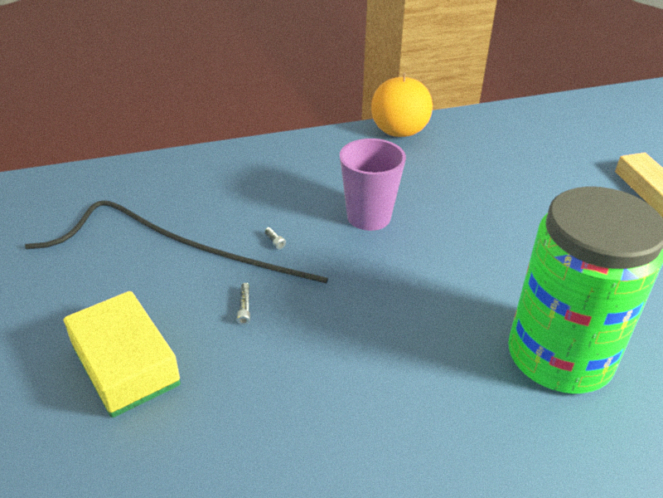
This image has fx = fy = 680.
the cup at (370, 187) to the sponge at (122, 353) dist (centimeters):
28.4
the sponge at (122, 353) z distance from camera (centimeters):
53.2
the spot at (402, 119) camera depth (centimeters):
81.6
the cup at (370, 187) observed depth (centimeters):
66.9
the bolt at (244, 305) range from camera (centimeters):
61.2
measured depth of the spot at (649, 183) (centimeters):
74.8
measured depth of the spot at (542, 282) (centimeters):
50.4
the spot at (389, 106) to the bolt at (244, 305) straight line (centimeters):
33.6
